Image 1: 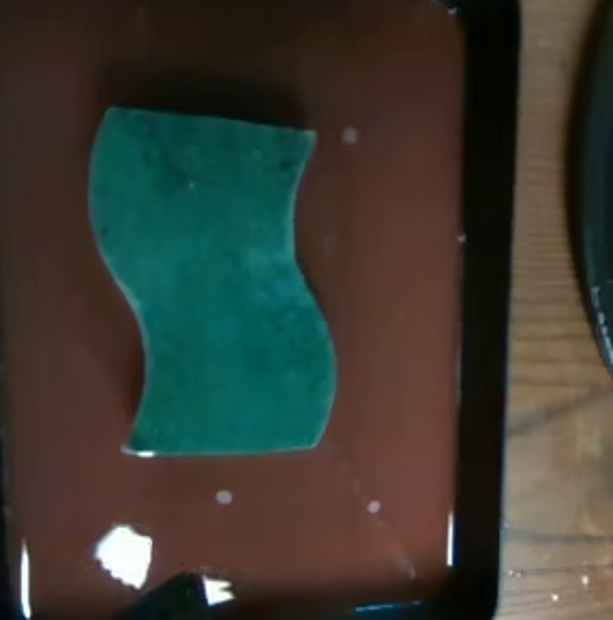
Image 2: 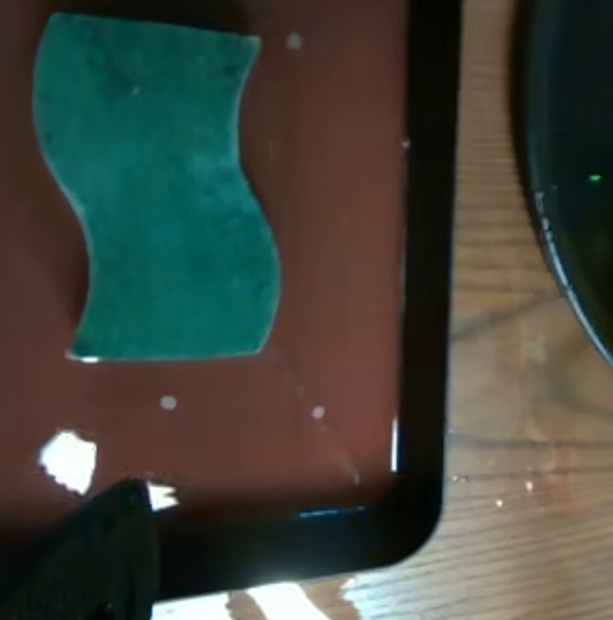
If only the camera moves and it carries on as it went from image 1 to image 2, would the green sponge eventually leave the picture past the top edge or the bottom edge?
The top edge
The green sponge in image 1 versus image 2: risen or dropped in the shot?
Dropped
